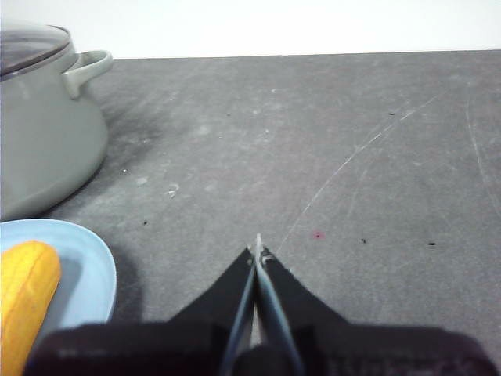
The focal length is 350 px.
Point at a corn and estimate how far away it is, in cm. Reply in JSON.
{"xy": [30, 264], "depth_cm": 24.1}
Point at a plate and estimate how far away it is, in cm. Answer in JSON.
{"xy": [84, 297], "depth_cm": 25.7}
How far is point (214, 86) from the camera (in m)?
0.607
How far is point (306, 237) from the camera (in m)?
0.298
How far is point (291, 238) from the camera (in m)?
0.299
